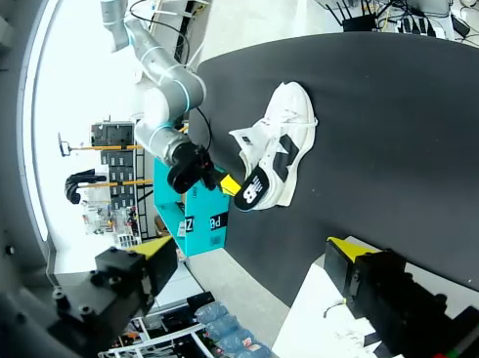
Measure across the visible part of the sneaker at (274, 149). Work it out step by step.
Actual size ≈ 24.3 cm
Endpoints: (272, 97), (278, 204)
Size in pixels = √((278 − 272)² + (204 − 97)²) = 107 px
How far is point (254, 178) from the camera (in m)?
0.410
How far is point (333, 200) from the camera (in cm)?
38.9
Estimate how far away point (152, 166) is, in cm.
314.4
